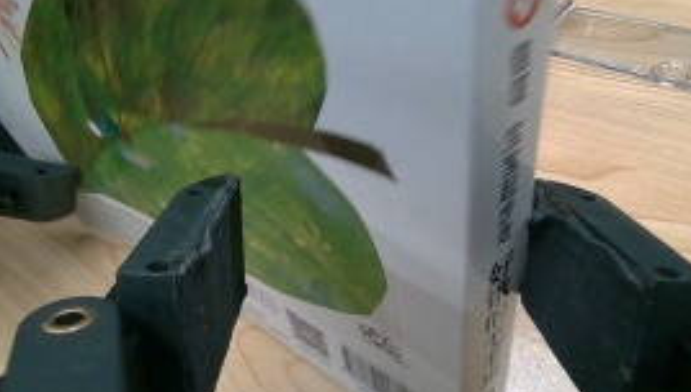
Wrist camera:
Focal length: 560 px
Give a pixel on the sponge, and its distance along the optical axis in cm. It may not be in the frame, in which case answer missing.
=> missing
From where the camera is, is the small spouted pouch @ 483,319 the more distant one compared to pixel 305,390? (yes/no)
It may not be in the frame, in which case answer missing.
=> missing
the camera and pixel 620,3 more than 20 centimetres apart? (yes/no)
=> yes
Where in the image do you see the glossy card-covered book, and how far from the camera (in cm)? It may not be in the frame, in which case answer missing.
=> 217,137, 11.1 centimetres
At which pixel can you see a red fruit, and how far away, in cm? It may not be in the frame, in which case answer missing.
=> missing
